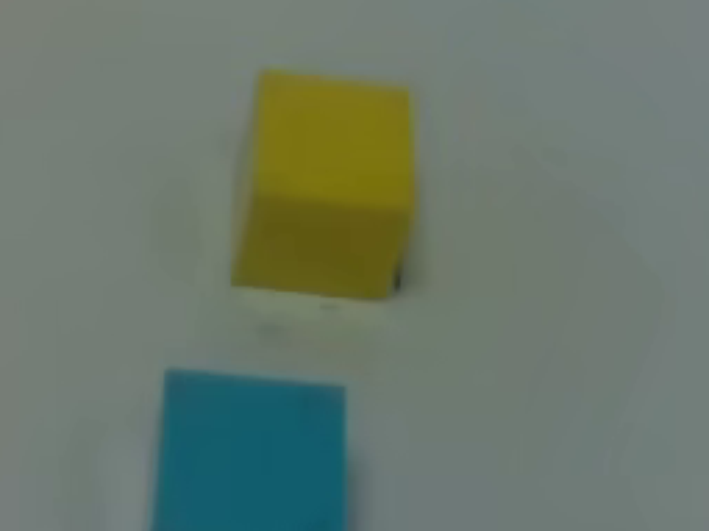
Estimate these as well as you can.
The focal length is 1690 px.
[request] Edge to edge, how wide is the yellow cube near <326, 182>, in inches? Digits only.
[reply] 1.6
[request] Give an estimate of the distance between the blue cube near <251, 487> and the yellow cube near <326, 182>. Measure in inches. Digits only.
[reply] 3.4
